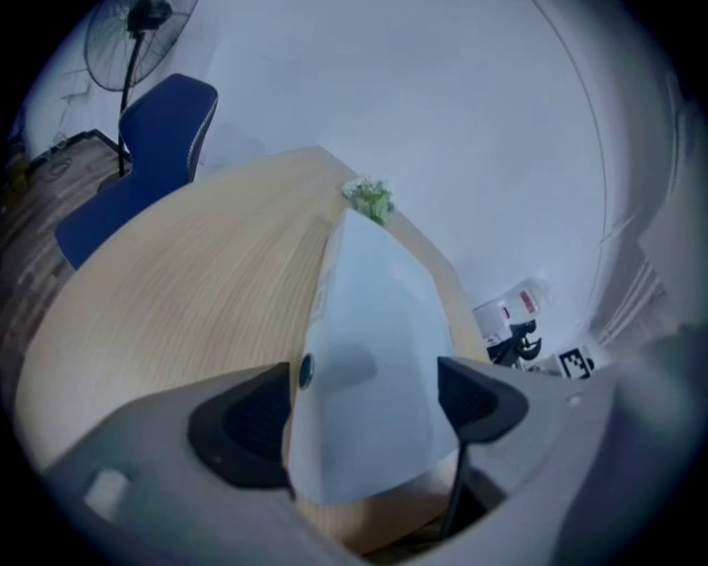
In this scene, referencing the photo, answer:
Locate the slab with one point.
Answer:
(376, 333)

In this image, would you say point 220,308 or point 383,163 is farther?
point 383,163

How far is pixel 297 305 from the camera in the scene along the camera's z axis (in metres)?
0.19

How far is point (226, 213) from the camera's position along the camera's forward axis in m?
0.18

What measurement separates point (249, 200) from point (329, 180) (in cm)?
29.9

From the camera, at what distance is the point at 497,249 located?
2.809 feet

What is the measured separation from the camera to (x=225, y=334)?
0.414 feet

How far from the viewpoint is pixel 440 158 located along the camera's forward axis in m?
0.59

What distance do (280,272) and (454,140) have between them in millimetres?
840

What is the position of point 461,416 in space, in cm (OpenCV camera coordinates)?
(4.6, 5.9, 5.5)

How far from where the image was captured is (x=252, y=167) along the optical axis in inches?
10.24

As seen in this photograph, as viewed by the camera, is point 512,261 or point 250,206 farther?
point 512,261

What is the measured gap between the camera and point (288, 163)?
0.35m

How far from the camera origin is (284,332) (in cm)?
16.7

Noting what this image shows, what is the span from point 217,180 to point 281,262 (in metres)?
0.18

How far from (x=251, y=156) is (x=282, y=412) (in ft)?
3.21

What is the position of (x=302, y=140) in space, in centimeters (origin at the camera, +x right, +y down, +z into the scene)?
(-23.7, -61.5, 57.8)
